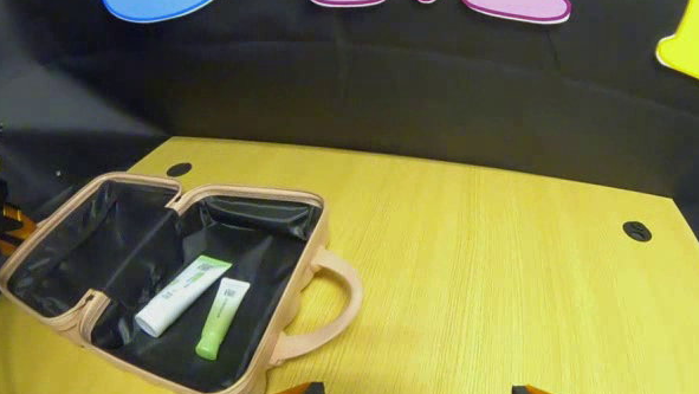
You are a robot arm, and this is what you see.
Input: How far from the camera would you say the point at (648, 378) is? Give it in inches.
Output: Approx. 11.2 in.
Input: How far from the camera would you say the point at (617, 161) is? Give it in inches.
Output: Approx. 21.7 in.
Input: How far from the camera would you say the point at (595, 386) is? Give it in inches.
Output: Approx. 11.6 in.
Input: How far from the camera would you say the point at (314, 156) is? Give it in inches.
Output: Approx. 28.9 in.
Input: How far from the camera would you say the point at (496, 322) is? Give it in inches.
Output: Approx. 15.3 in.
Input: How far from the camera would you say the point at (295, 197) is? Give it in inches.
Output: Approx. 19.8 in.
